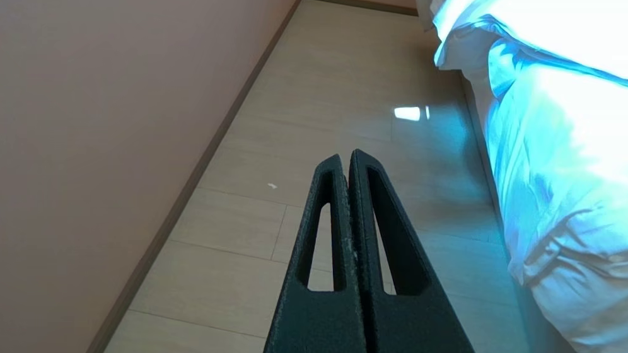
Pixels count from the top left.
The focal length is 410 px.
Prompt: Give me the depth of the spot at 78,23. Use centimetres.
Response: 57.5 centimetres

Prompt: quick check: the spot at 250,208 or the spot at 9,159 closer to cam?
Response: the spot at 9,159

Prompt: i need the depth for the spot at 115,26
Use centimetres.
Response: 66.5 centimetres

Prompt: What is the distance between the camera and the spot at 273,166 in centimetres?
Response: 126.1 centimetres

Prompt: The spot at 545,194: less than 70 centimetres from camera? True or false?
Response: true

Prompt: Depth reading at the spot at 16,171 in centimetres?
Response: 50.8 centimetres

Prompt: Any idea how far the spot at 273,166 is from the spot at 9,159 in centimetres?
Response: 80.5 centimetres

